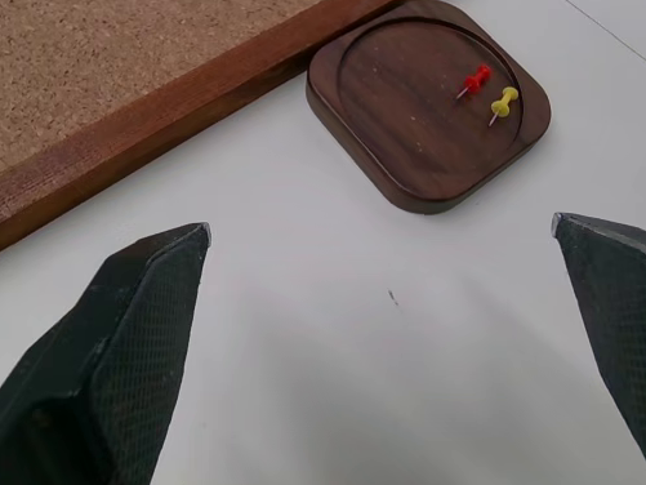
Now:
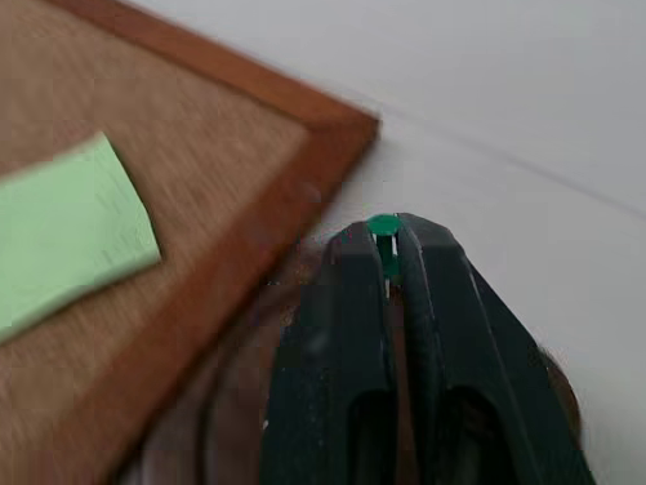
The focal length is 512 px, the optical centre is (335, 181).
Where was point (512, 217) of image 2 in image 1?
[557, 35]
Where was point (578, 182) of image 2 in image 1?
[615, 31]
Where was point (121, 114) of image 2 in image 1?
out of view
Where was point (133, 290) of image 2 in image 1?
out of view
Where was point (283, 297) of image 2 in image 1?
[399, 18]
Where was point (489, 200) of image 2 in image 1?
[545, 21]
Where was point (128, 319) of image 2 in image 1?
[312, 0]
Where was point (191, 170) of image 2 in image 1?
out of view
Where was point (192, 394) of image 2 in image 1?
[339, 43]
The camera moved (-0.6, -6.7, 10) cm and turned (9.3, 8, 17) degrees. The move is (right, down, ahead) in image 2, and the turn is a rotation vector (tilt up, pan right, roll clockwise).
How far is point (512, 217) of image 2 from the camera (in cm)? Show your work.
Same point in image 1: (557, 35)
Lens distortion: small
Without the rotation = (557, 35) rotated by (-9.3, -8, -17) degrees = (435, 82)
Parallax in y = 82 - 217 = -135 px
Pixels from centre = 82 - 181 = -99 px
Depth = (focal length × move down - pixels from centre × move ahead) / parallax = (512 × (-6.7) - (-99) × 10) / (-135) = (-3430.4 - (-990)) / (-135) = -2440.4 / (-135) = 18.1 cm
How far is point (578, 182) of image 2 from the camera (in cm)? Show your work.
Same point in image 1: (615, 31)
Lens distortion: small
Without the rotation = (615, 31) rotated by (-9.3, -8, -17) degrees = (482, 65)
Parallax in y = 65 - 182 = -117 px
Pixels from centre = 65 - 181 = -116 px
Depth = (focal length × move down - pixels from centre × move ahead) / parallax = (512 × (-6.7) - (-116) × 10) / (-117) = (-3430.4 - (-1160)) / (-117) = -2270.4 / (-117) = 19.4 cm
